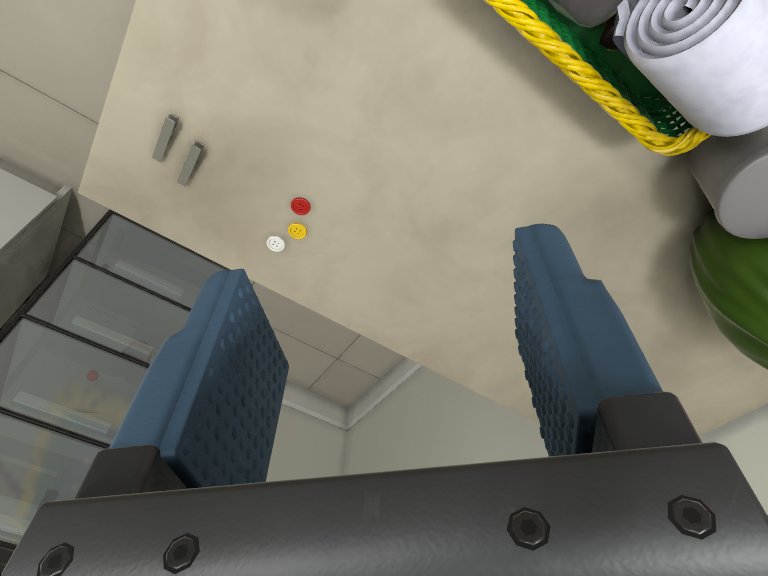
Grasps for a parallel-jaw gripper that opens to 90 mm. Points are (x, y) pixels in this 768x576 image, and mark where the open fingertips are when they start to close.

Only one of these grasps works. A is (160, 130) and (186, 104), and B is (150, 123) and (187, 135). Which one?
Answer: B

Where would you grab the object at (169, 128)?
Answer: [[149, 129], [180, 148]]

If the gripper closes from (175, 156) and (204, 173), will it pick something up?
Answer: Yes

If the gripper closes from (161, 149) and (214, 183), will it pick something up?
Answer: No

